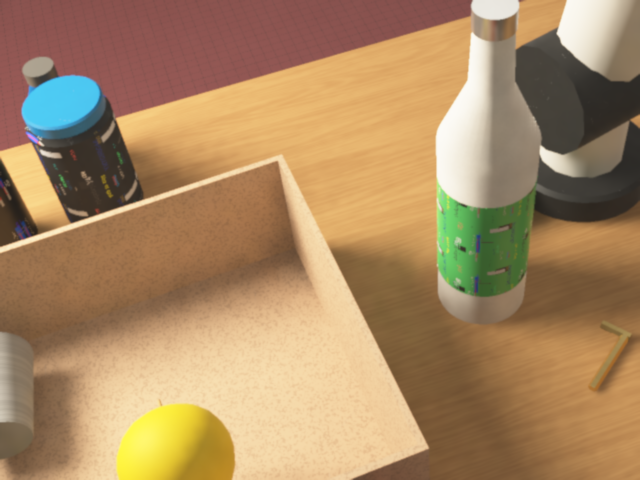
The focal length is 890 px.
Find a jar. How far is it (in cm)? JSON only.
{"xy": [81, 147], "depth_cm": 80.2}
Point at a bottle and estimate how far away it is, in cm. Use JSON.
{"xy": [486, 177], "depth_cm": 63.6}
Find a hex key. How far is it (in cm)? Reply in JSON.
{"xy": [611, 355], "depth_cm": 73.3}
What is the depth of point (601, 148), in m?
0.80
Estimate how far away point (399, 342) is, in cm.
77.1
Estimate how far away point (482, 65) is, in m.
0.59
